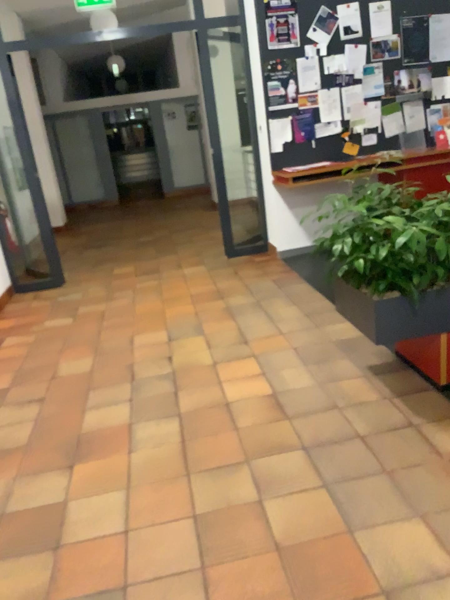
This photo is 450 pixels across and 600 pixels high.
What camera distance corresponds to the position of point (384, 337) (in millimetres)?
2277

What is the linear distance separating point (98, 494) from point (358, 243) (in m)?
1.53

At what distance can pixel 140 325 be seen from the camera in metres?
3.86

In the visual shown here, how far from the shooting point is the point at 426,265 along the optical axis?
212 cm

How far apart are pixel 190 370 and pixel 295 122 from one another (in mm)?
2958

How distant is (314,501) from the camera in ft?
6.05

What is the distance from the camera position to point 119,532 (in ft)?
5.98

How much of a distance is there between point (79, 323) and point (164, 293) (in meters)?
0.83

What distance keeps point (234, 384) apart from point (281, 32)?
11.3 feet

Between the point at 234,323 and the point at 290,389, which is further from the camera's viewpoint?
the point at 234,323

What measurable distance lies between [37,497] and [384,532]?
4.49 ft

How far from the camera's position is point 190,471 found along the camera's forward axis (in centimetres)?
211

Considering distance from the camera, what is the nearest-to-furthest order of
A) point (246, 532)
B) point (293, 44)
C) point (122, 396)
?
point (246, 532) < point (122, 396) < point (293, 44)

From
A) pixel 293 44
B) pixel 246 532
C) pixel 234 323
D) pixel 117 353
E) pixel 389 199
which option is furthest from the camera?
pixel 293 44

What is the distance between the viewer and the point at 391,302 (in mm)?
2240

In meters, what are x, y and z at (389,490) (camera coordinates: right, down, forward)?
(0.61, 0.72, 1.85)

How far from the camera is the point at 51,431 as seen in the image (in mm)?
2561

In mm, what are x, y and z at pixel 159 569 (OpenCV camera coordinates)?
(-211, 900, 1639)

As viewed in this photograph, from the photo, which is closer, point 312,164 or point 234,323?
point 234,323

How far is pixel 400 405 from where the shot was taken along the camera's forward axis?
2363mm

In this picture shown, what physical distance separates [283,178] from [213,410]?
112 inches

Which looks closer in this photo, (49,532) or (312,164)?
(49,532)

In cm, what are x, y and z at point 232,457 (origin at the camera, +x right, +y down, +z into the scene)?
(3, 71, 217)
